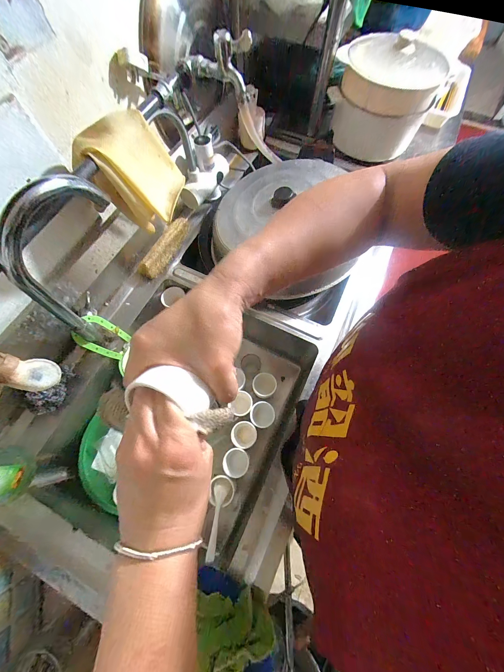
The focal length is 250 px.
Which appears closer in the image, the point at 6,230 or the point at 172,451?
the point at 172,451

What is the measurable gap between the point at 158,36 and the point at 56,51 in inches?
8.93

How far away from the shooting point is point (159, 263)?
1.948ft

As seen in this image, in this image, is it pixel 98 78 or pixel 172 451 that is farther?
pixel 98 78

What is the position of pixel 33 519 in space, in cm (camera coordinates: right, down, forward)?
(-39.1, 32.8, 44.3)

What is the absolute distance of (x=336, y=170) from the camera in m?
0.575

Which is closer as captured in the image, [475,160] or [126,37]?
[475,160]

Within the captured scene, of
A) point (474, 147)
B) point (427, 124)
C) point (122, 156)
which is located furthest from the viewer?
point (427, 124)

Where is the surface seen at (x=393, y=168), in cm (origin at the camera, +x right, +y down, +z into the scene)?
(13.4, -15.9, 23.5)

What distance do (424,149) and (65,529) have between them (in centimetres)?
138.6

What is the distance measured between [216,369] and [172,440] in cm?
5.6

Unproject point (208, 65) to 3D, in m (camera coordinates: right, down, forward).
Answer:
(-0.079, -0.491, 0.450)

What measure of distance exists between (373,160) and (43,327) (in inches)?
36.41

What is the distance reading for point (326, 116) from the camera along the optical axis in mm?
746

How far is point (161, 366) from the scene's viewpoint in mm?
192

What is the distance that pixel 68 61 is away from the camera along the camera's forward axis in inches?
15.52

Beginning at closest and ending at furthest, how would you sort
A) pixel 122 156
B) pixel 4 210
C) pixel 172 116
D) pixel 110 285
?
pixel 4 210, pixel 122 156, pixel 172 116, pixel 110 285

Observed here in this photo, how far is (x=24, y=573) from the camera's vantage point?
428 millimetres

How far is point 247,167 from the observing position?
0.742 meters

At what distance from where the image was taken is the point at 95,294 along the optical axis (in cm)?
54.2

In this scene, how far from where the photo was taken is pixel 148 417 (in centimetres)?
17.4

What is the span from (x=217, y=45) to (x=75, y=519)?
85.2 centimetres

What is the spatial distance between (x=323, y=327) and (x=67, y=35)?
2.142 ft
